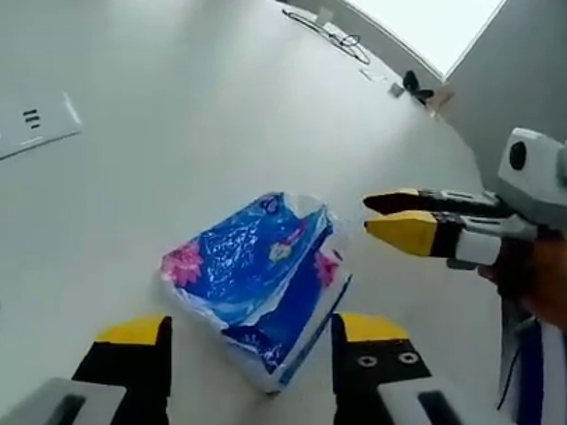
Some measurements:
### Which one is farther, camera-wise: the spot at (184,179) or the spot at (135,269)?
the spot at (184,179)

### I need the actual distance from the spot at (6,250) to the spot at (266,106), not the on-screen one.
roughly 336 millimeters

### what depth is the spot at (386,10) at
roughly 1670 millimeters

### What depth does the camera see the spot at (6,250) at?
roughly 115 millimeters

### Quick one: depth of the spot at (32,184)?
roughly 146 millimeters

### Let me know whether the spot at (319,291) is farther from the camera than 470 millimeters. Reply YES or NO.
NO

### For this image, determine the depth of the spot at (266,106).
roughly 369 millimeters

